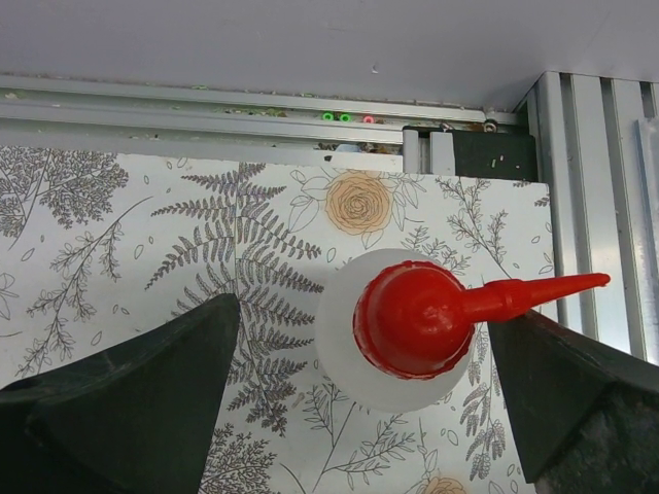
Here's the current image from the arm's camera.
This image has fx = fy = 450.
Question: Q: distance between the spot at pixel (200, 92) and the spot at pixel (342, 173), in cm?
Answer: Approx. 12.4 cm

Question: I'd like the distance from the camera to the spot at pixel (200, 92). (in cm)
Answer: Approx. 31.8 cm

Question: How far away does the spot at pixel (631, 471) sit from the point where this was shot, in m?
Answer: Approx. 0.066 m

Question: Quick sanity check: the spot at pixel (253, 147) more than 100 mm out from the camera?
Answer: Yes

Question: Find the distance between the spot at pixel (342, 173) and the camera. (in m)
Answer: Approx. 0.275 m

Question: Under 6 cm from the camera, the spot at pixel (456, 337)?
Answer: No

